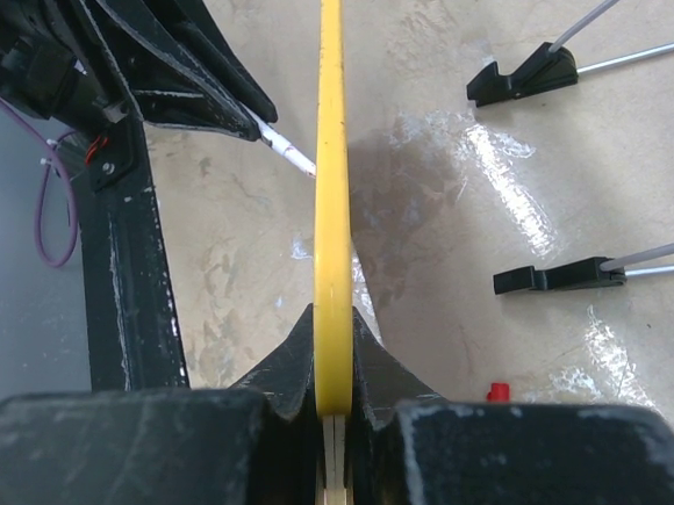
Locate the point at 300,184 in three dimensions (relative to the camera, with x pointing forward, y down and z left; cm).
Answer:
(40.9, -6.1, 3.3)

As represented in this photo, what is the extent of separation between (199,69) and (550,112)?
240mm

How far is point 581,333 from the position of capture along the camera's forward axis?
0.904 ft

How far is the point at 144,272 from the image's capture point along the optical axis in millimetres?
461

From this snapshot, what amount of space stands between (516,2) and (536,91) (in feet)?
0.29

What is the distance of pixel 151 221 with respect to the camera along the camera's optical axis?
48.1 cm

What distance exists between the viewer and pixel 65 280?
512 mm

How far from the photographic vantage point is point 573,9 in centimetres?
34.2

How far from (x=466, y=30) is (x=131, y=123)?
388mm

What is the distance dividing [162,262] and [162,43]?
0.26m

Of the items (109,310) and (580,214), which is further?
(109,310)

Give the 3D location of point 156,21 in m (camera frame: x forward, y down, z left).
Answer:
(0.240, -0.121, 0.095)

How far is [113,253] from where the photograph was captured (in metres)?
0.49

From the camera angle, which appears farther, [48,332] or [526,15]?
[48,332]

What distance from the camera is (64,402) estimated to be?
0.114 feet

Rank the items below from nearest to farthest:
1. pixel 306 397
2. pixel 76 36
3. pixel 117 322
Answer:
1. pixel 306 397
2. pixel 76 36
3. pixel 117 322

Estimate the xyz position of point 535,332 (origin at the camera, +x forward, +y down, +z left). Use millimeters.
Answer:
(288, 51, -126)

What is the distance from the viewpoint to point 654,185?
0.927 feet

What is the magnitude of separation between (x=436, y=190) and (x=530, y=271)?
0.353ft

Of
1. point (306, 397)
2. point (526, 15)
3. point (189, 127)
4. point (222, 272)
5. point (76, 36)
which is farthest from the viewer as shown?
point (222, 272)

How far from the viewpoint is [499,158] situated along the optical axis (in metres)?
0.33

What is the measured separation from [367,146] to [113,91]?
0.649ft

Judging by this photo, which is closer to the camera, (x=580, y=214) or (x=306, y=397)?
(x=306, y=397)
